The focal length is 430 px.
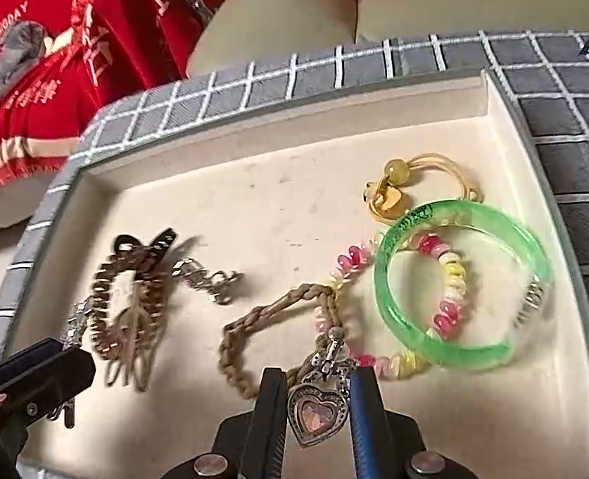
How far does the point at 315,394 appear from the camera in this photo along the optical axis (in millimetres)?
127

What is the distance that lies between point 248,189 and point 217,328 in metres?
0.091

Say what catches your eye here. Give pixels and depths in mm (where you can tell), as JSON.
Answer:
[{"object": "heart pendant", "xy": [317, 409], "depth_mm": 125}, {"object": "yellow cord charm", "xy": [392, 185]}, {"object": "braided rope bracelet", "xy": [257, 335]}, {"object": "green bangle", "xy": [461, 286]}]

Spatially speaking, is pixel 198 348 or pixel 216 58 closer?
pixel 198 348

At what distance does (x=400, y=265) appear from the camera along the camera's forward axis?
0.631ft

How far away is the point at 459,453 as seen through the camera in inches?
5.37

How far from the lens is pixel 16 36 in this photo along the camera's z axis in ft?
3.678

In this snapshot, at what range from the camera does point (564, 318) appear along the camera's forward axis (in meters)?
0.136

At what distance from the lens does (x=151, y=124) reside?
14.48 inches

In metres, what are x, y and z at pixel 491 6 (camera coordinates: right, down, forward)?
(0.267, -0.330, 0.495)

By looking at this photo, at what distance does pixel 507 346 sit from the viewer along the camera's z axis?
0.482ft

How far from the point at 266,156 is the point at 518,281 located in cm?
17.0

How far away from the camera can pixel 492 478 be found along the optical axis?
0.126 metres

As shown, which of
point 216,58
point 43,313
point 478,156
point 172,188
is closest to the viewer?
point 478,156

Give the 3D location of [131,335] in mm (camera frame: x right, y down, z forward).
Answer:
(-85, 49, 211)

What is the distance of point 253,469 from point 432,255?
13.8 cm

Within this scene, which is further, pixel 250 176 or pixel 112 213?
pixel 112 213

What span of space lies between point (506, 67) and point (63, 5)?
4.837 feet
